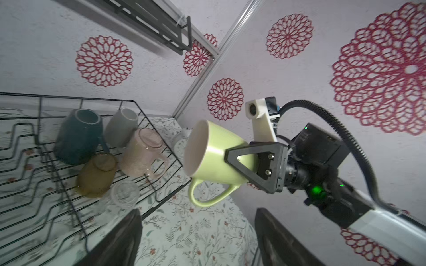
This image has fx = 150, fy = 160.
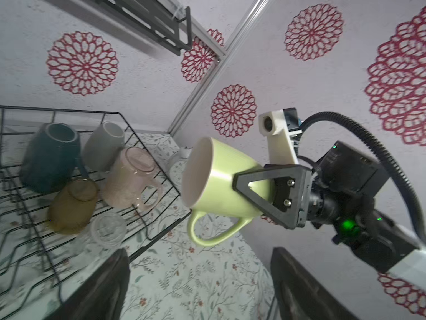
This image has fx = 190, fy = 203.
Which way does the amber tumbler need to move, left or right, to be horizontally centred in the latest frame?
Right

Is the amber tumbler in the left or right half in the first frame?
Left

